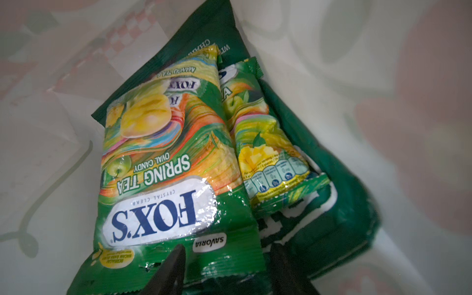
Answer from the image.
Someone behind the camera has a finger on the green packet at pixel (279, 178). Should I tell them to slide it left or right to reach the larger packet at pixel (172, 198)? left
If the larger packet at pixel (172, 198) slid steadily leftward across the picture while the green packet at pixel (279, 178) stayed put, would their side-to-side gap shrink at first? no
